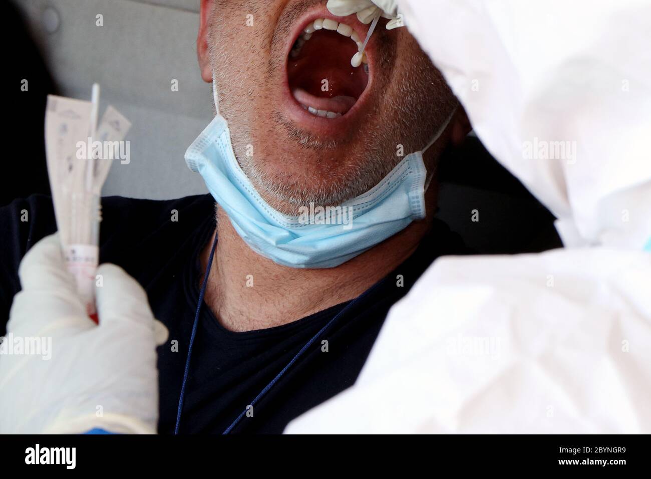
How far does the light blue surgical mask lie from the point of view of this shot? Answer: approximately 52.0 centimetres
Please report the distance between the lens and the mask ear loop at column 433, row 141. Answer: approximately 55.0 centimetres
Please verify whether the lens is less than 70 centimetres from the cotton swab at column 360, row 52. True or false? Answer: true
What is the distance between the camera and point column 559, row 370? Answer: approximately 32.0 centimetres
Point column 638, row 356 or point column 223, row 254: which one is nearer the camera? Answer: point column 638, row 356
